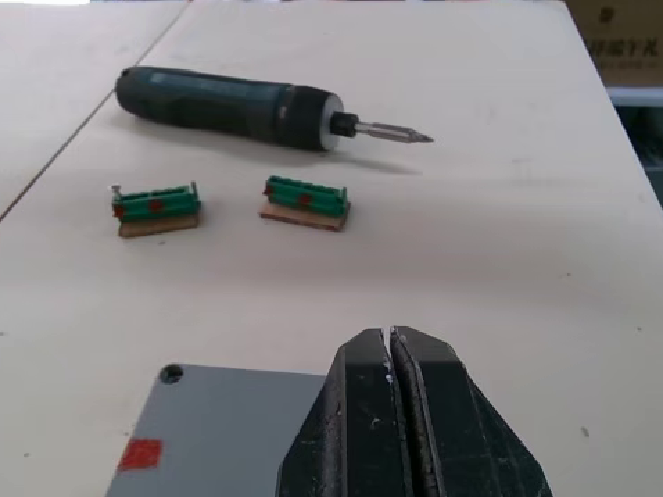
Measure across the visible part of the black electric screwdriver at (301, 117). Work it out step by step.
Physical span ≈ 22.0 cm
Endpoints: (115, 86), (431, 139)
Span in the image = √((431 − 115)² + (139 − 86)²) = 320 px
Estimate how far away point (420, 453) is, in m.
0.065
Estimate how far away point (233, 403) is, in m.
0.163
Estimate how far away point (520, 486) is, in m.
0.061
